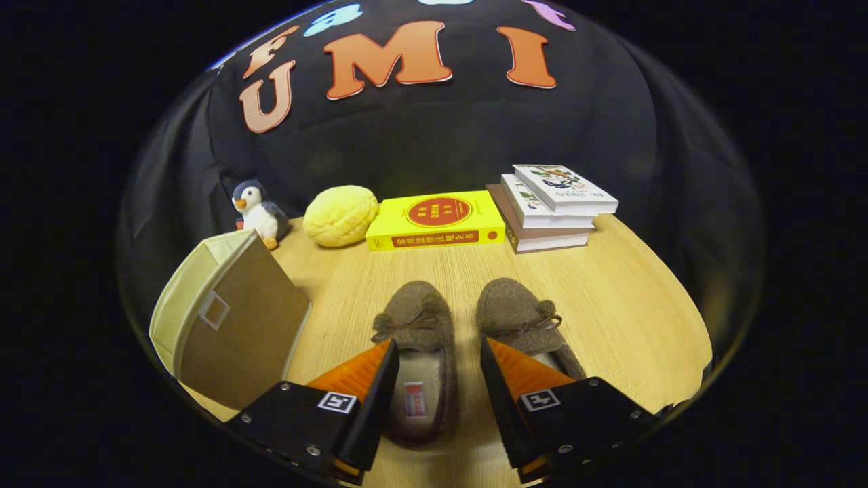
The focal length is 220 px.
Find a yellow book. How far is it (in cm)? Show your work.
Pixel: (438, 221)
Endpoints: (370, 225), (500, 215)
Size in pixels = sqrt((500 - 370)**2 + (225 - 215)**2) = 130 px
Actual size ~ 25.6 cm
Depth = focal length * actual size / size in pixels = 220 * 25.6 / 130 = 43.3 cm
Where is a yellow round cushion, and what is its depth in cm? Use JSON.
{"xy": [340, 215], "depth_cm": 37.8}
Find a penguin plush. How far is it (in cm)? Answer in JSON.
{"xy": [257, 212], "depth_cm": 42.5}
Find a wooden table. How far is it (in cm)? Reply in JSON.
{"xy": [610, 304], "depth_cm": 24.8}
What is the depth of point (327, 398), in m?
0.06
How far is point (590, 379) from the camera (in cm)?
6.6
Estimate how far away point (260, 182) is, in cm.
63.1
